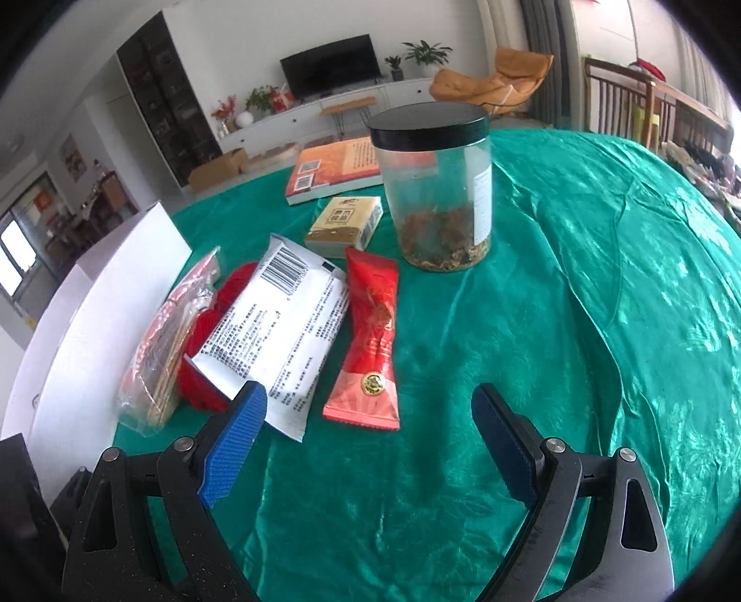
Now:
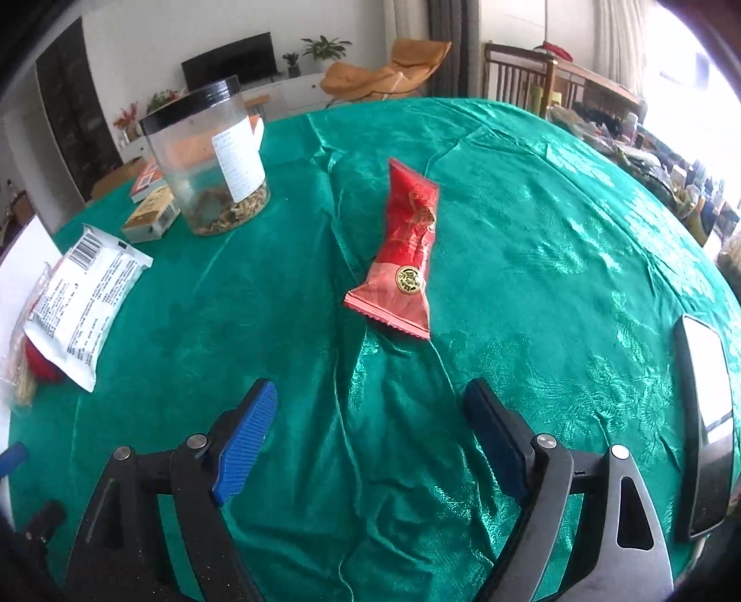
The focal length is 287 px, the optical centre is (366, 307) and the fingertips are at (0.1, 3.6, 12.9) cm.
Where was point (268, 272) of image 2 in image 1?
[525, 330]
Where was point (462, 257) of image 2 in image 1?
[657, 332]
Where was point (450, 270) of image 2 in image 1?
[653, 343]
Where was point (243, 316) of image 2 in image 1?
[514, 375]
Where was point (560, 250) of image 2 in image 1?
[707, 329]
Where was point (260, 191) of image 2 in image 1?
[489, 234]
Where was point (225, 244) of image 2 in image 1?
[463, 287]
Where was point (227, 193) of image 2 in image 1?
[464, 232]
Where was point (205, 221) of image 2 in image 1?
[424, 253]
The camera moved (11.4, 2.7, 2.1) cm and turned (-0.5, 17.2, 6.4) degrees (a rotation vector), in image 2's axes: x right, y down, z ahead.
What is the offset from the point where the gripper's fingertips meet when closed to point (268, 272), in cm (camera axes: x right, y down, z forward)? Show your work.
Match in image 1: (525, 330)
Lens distortion: too large to triangulate
Depth ≈ 17.3 cm
Right of the camera ≈ -6.2 cm
Down from the camera ≈ -2.2 cm
From the fingertips = (right, down, depth) - fingertips = (-6.2, -2.2, 17.3) - (0.1, 3.6, 12.9) = (-6.3, -5.8, 4.4) cm
Is that point where the fingertips would close? no
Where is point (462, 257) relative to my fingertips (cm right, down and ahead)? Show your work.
Match in image 1: (657, 332)
Lens distortion: too large to triangulate
Depth ≈ 16.9 cm
Right of the camera ≈ 5.9 cm
Down from the camera ≈ -3.1 cm
From the fingertips = (right, down, depth) - fingertips = (5.9, -3.1, 16.9) - (0.1, 3.6, 12.9) = (5.8, -6.7, 4.0) cm
Is that point where the fingertips would close? no
